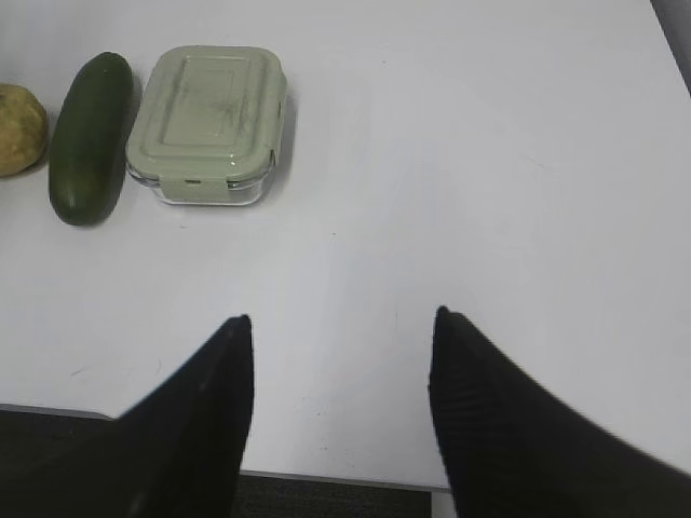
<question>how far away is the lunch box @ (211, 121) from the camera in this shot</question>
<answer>38.3 cm</answer>
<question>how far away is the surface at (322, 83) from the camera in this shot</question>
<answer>49.7 cm</answer>
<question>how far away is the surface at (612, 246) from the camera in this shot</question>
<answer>39.6 cm</answer>
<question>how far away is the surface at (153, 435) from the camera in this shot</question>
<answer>7.5 cm</answer>
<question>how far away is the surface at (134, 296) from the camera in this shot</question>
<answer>36.9 cm</answer>
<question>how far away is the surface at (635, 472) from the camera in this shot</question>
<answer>6.7 cm</answer>
